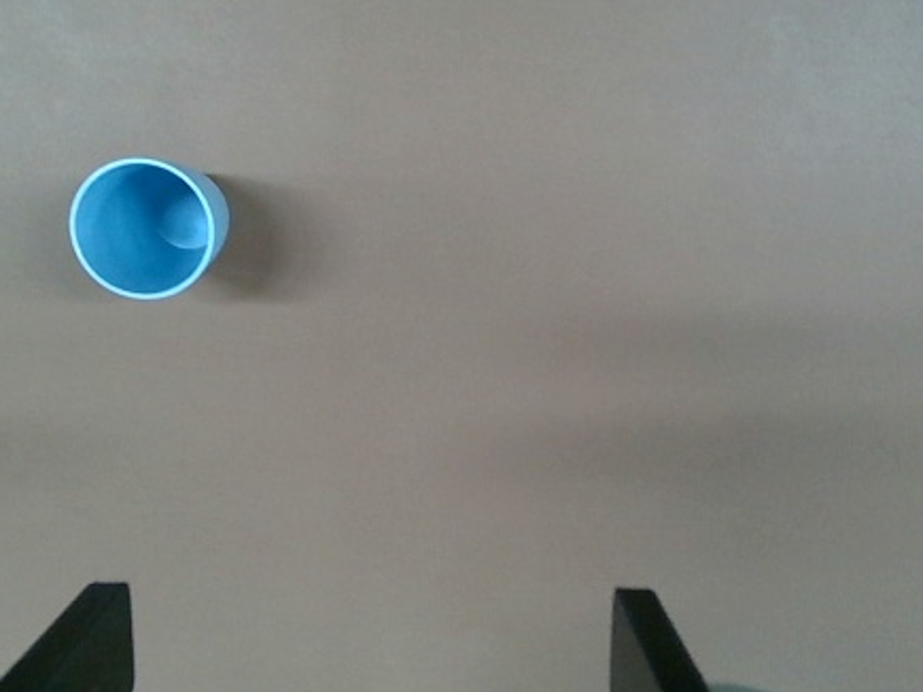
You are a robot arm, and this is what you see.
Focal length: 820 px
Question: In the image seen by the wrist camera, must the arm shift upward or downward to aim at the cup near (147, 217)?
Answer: up

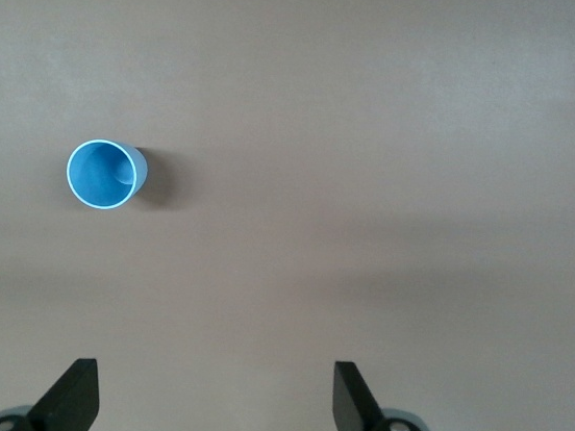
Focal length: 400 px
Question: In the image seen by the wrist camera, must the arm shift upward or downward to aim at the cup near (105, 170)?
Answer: up

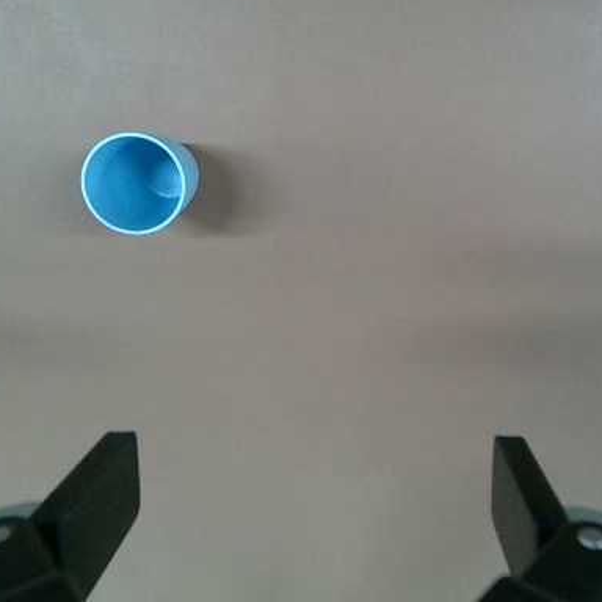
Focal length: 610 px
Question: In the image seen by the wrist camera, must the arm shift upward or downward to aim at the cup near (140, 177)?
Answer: up

